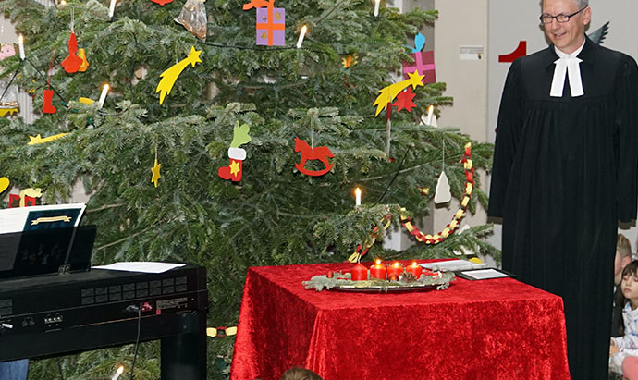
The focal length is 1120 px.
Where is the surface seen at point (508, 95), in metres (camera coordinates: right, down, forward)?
(0.87, -0.43, 5.16)

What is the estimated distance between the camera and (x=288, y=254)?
5451mm

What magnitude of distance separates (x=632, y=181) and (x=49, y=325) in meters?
2.62

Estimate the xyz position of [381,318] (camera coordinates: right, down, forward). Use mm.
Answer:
(222, 459, 4010)

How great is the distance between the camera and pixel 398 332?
403cm

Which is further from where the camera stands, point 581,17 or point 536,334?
point 581,17

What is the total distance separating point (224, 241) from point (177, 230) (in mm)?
234

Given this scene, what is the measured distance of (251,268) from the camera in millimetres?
4779

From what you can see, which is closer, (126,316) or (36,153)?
(126,316)

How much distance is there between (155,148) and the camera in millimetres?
4985

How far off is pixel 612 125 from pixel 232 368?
199 centimetres

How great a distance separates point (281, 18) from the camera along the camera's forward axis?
515 centimetres

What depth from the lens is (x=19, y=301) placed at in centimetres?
405

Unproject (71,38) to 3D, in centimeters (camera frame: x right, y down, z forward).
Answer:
(-111, -68, 498)

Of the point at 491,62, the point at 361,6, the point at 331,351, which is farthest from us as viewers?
the point at 491,62

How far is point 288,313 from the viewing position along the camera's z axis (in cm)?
430

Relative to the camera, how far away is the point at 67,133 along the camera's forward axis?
16.6ft

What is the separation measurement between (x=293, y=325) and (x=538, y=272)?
54.2 inches

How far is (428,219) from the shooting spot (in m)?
8.65

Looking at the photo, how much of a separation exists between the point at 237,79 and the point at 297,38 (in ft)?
1.50

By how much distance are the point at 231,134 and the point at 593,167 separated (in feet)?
5.29

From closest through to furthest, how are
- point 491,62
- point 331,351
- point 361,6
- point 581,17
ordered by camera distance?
point 331,351, point 581,17, point 361,6, point 491,62

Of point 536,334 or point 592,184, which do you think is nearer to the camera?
point 536,334
